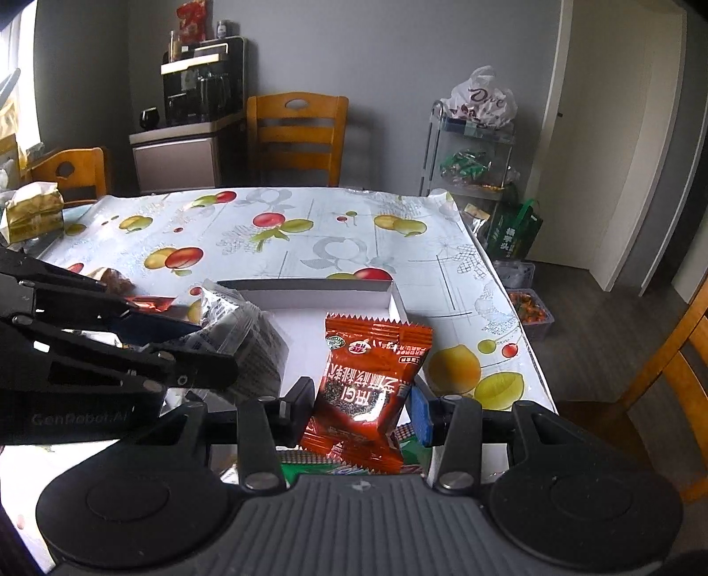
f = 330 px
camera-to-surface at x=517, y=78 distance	109.6 cm.
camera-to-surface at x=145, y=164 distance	102.8 cm.
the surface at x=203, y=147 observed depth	102.0 cm.
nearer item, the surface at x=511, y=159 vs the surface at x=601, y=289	The surface at x=511, y=159.
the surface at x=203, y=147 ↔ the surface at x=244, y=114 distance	30.5 cm.
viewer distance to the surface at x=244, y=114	119.1 cm.
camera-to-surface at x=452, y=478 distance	5.6 cm.
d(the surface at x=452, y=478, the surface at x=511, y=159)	163.3 cm.
